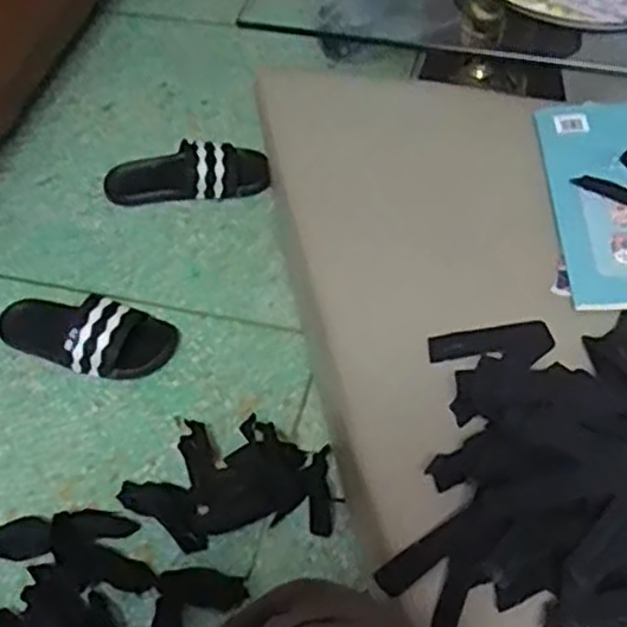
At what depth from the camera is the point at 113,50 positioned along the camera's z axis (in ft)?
4.736

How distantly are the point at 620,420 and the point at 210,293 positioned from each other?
27.88 inches

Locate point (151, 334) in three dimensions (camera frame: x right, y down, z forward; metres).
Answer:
(-0.222, 0.030, 1.103)

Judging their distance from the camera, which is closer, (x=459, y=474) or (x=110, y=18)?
(x=459, y=474)

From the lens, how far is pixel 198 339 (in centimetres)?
112.5

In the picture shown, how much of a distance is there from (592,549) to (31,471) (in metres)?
0.744

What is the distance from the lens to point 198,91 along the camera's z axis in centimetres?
138.6

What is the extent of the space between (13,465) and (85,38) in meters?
0.811

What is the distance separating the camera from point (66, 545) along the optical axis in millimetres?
950

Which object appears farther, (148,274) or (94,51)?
(94,51)

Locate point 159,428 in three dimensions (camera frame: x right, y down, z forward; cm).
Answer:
(-20.0, 15.0, 103.6)

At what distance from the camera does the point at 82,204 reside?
1.279 meters

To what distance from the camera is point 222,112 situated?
1.348 metres

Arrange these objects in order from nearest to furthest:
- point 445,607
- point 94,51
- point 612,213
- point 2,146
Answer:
point 445,607 → point 612,213 → point 2,146 → point 94,51

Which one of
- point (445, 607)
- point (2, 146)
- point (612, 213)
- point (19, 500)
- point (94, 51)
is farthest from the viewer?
point (94, 51)

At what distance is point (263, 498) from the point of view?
0.961m

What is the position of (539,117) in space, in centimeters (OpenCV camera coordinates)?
(23.0, -19.8, 82.0)

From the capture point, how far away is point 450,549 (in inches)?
21.92

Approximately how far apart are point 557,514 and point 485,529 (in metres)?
0.050

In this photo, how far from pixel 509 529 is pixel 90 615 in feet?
1.892

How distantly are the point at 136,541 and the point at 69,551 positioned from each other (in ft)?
0.265

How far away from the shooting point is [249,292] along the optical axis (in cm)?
116.1

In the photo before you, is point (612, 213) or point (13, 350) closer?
point (612, 213)
